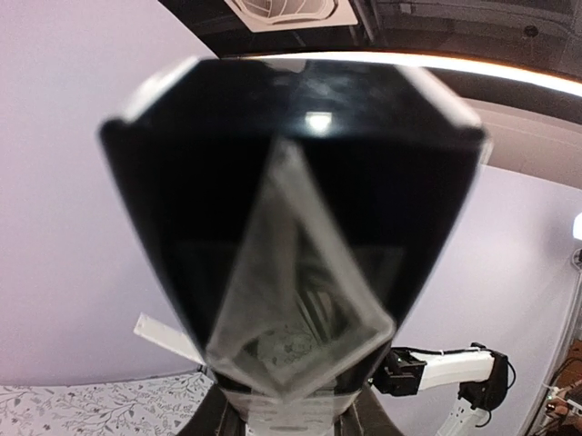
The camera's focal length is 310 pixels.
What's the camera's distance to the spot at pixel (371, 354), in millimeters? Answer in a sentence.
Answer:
The depth is 52 millimeters.
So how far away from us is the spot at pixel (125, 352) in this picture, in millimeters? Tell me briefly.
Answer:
Close to 717 millimeters.
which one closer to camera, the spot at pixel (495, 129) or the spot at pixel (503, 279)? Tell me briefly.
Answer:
The spot at pixel (503, 279), by the look of it.
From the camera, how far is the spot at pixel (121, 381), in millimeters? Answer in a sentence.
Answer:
I'd estimate 700 millimeters.
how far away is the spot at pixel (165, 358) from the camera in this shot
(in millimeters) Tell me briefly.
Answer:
Depth: 849 millimeters.
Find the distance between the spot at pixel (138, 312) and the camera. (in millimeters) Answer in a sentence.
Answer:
The depth is 740 millimeters.
